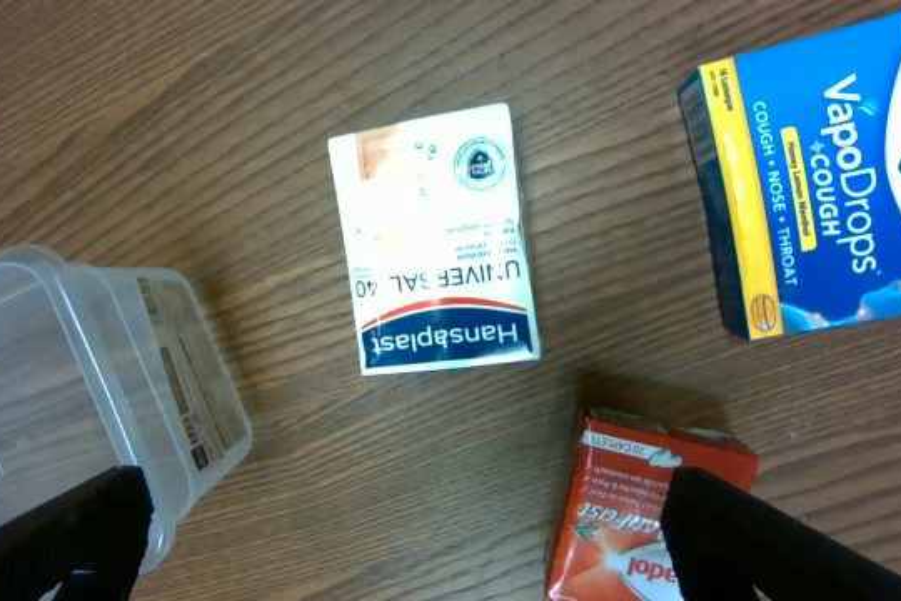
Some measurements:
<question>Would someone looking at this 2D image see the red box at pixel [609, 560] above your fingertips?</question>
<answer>No.</answer>
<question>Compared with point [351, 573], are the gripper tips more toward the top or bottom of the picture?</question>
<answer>Top.</answer>
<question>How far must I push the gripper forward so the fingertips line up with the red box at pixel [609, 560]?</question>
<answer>About 9.5 cm.</answer>
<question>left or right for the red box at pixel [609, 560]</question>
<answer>Right.</answer>
